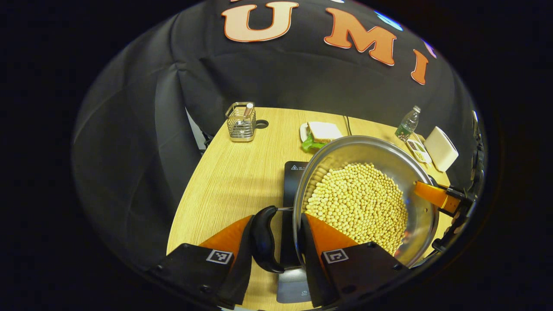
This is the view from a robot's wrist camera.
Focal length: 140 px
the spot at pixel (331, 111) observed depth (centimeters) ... 60.1
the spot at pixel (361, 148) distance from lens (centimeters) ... 19.2
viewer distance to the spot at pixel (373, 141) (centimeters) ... 18.5
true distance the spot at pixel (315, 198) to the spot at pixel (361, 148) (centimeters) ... 11.8
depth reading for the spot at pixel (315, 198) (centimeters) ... 17.0
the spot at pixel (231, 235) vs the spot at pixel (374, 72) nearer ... spot at pixel (231, 235)
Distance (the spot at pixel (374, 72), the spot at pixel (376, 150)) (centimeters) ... 55.7
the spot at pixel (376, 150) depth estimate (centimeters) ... 18.7
